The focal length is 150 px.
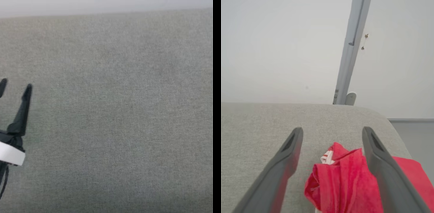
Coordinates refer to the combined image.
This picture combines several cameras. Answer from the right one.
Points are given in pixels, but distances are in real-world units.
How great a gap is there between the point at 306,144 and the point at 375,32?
0.469 meters

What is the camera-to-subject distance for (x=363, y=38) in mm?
530

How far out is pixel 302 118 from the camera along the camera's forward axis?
0.352 metres

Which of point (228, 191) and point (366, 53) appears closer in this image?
point (228, 191)

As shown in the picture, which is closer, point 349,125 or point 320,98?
point 349,125

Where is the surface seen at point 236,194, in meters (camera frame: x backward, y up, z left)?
(-0.211, -0.128, 0.133)

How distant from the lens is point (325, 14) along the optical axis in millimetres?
394

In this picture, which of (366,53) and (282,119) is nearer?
(282,119)

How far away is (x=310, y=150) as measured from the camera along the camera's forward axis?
28.8 centimetres

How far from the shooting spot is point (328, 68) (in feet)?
1.656

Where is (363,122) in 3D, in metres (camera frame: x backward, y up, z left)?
(-0.381, -0.040, -0.096)

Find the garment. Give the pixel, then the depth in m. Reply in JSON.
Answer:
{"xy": [347, 180], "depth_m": 0.205}

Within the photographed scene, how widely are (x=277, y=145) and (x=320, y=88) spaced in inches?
12.39

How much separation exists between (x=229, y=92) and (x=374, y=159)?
531 mm

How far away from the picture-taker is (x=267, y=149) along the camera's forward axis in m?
0.273

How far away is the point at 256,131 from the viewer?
300 millimetres

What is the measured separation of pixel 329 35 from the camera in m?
0.435

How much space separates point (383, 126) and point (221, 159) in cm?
35.4
